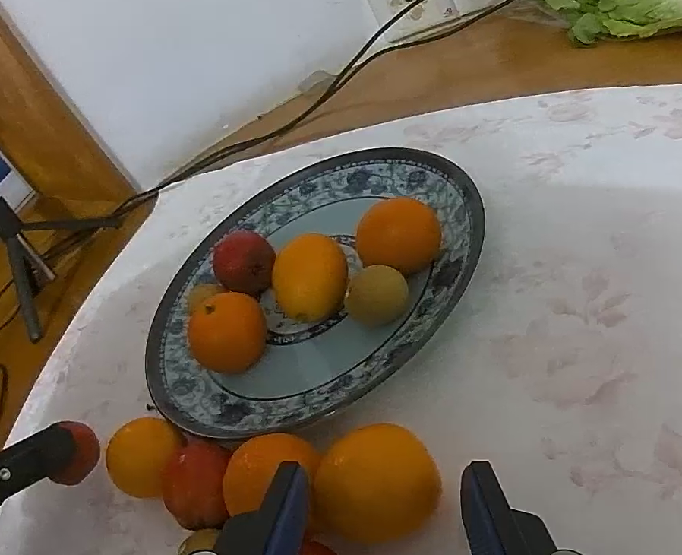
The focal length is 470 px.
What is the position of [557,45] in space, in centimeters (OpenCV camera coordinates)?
(17.3, -20.4, 33.2)

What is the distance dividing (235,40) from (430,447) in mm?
463

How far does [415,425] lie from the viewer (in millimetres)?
149

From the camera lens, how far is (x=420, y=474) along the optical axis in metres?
0.115

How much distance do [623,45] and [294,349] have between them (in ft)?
1.114

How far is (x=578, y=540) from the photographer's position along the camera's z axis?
3.90 inches

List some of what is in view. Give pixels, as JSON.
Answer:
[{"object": "small yellowish fruit", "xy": [199, 539]}]

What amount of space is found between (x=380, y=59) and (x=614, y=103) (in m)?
0.288

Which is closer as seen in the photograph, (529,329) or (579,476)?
(579,476)

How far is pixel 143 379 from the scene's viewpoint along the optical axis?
0.794 ft

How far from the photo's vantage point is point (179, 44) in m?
0.438

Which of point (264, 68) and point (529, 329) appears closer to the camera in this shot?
point (529, 329)

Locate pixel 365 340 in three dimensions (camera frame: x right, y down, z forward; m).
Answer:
(0.009, 0.024, 0.179)

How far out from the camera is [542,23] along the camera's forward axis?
1.163 ft

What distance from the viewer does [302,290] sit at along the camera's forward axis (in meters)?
0.184

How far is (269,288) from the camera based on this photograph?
0.760 ft

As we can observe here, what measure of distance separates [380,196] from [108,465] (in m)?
0.183

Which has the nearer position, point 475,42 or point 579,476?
point 579,476
